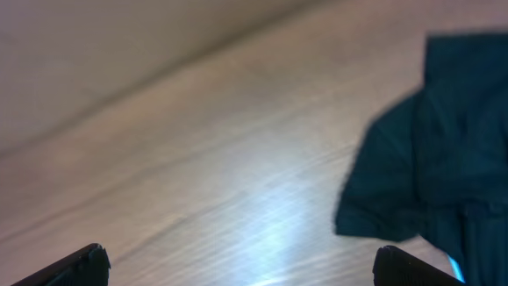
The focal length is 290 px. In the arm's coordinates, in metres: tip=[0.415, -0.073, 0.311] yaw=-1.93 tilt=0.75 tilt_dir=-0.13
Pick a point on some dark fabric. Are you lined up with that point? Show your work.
Dark fabric: pixel (434, 187)
Where the gripper would land if lowered vertically: (288, 247)
Gap right in the picture ≈ 0.188 m
Gap up in the picture ≈ 0.075 m
Picture right, in the arm's axes = (cos(yaw), sin(yaw)) = (cos(-1.93), sin(-1.93)) = (-0.352, -0.936)
Picture up, in the arm's axes = (-sin(yaw), cos(yaw)) = (0.936, -0.352)
Move = gap right × picture right + gap up × picture up = 0.188 × (-0.352, -0.936) + 0.075 × (0.936, -0.352) = (0.004, -0.202) m
New position = tip + move = (0.415, -0.073) + (0.004, -0.202) = (0.419, -0.275) m
Length of the move = √(0.004² + (-0.202)²) = 0.202 m
Lined up (within 0.02 m)? 0.202 ≥ 0.02, so no
